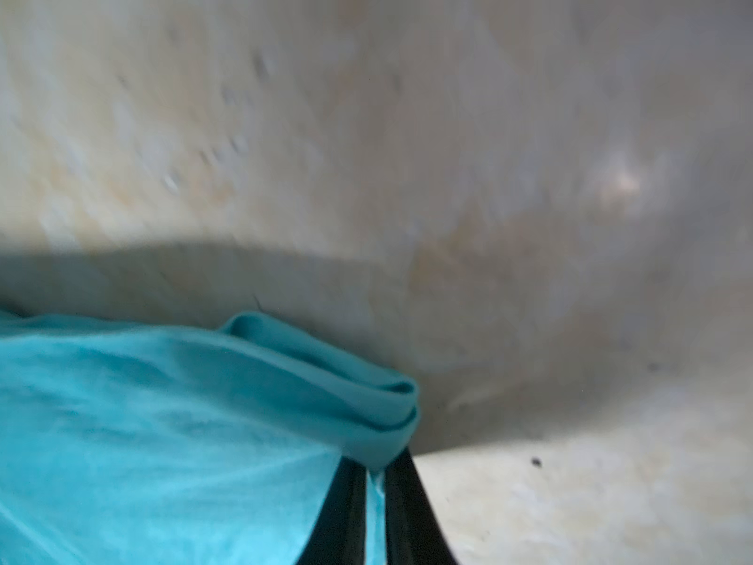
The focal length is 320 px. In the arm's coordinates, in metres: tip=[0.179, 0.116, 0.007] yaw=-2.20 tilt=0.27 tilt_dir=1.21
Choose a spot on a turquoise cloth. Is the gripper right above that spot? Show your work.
Turquoise cloth: pixel (97, 442)
Spot straight below the gripper: (362, 451)
Gap right in the image ≈ -0.081 m
Gap up in the image ≈ 0.001 m
Image right, in the arm's axes = (cos(yaw), sin(yaw)) = (cos(-2.20), sin(-2.20)) = (-0.589, -0.808)
Image up, in the arm's axes = (-sin(yaw), cos(yaw)) = (0.808, -0.589)
Move = gap right · image right + gap up · image up = -0.081 · (-0.589, -0.808) + 0.001 · (0.808, -0.589) = (0.049, 0.065) m
Target = tip + move = (0.179, 0.116) + (0.049, 0.065) = (0.228, 0.181) m
Distance to move = √(0.049² + 0.065²) = 0.081 m
Lined up (within 0.02 m)? 0.081 ≥ 0.02, so no
